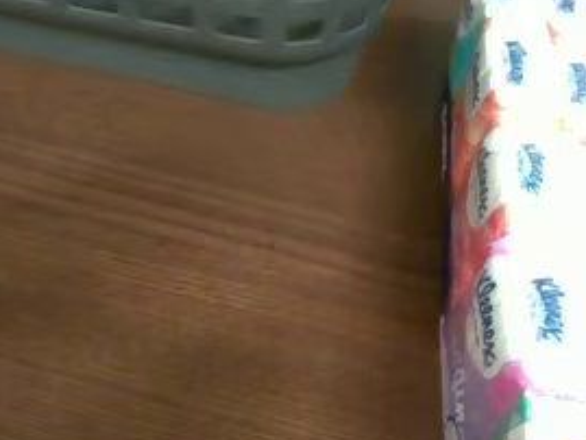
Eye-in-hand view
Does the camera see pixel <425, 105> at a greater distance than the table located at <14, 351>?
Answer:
yes
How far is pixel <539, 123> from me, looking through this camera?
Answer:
24.4 cm
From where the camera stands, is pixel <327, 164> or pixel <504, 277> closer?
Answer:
pixel <504, 277>
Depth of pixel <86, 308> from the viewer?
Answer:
27.3 cm
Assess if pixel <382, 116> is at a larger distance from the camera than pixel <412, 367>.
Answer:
yes
